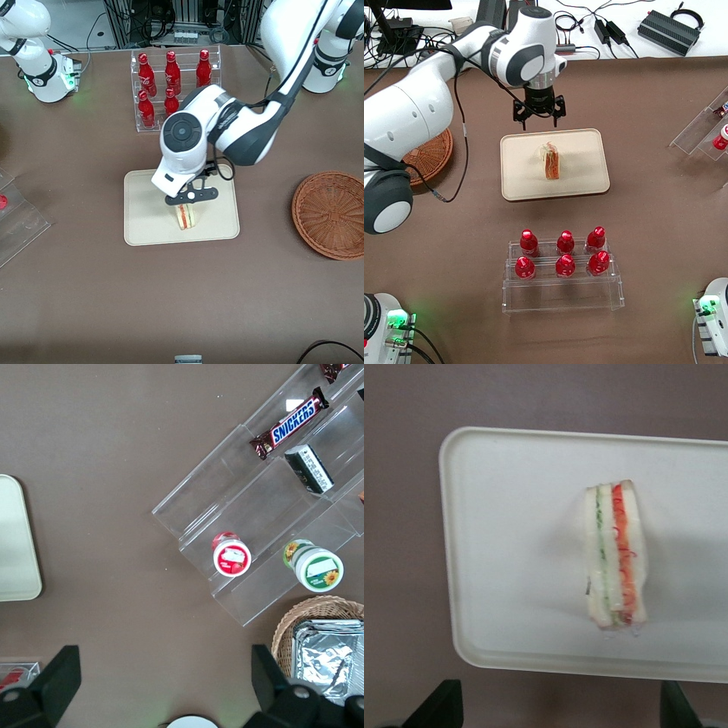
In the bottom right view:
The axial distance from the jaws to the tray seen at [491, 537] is 21.1 cm.
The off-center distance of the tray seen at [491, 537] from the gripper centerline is 9.1 cm to the left.
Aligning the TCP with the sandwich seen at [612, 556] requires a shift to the right.
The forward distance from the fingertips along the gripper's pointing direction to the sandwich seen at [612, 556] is 14.0 cm.
